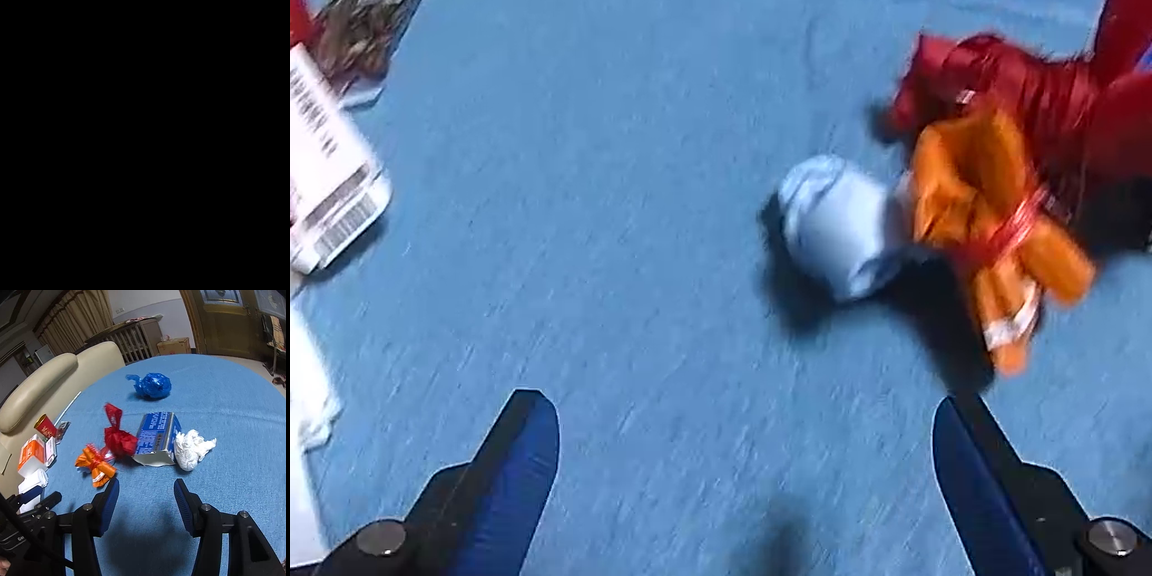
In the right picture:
For my lab report, what is the width of the pale blue wad located at (x=844, y=225)? Report lengths in meters. Digits only.
0.034
For the barcoded packet located at (x=314, y=153) and the orange bag located at (x=1000, y=209), which is farther from the camera?
barcoded packet
Along the viewing direction, how far away is the pale blue wad located at (x=844, y=225)? Report lengths in meters. Digits only.
0.180
